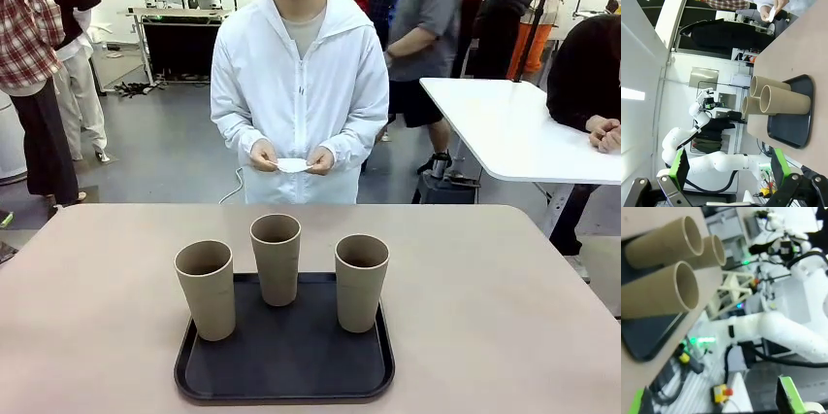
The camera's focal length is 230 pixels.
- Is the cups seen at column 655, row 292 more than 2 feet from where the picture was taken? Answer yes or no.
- no
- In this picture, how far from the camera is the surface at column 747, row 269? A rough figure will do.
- 8 feet
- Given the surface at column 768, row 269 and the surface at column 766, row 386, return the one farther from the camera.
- the surface at column 766, row 386
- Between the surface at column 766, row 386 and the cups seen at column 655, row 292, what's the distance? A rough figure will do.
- 13 feet
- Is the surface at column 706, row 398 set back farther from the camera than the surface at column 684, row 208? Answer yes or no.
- yes
